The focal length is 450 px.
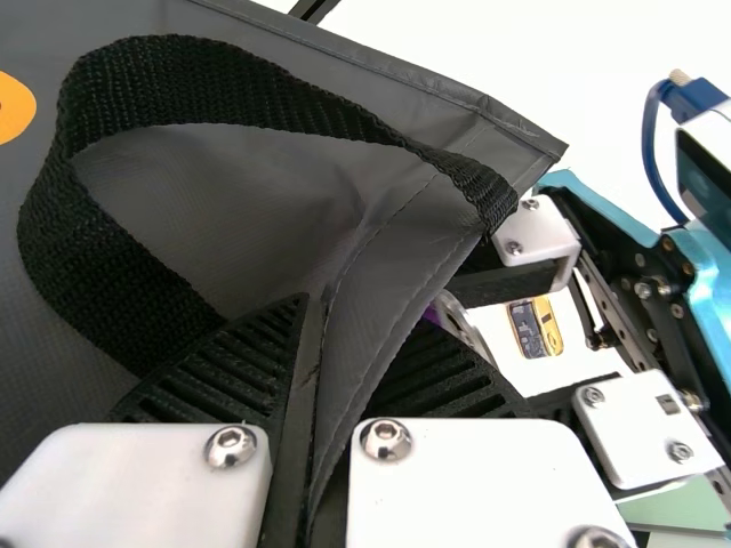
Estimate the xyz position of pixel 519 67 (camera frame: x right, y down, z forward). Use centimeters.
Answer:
(25.0, -32.5, 72.2)

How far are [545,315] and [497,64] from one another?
1.349ft

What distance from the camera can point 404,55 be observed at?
55.9cm

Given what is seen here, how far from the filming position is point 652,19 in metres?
0.64

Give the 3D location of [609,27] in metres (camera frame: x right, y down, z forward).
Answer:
(0.372, -0.365, 0.673)

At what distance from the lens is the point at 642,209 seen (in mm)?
701

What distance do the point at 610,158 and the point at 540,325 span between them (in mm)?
293

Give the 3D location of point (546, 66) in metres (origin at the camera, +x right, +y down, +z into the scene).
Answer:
(0.304, -0.337, 0.742)

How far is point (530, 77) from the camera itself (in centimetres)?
76.5

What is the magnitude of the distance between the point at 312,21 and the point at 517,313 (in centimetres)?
54.4

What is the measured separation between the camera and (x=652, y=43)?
0.64 metres

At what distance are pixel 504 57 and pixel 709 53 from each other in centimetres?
27.1

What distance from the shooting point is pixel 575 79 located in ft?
2.37

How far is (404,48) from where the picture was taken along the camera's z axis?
541 millimetres

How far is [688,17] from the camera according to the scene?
2.010ft

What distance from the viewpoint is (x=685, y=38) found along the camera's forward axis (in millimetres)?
618
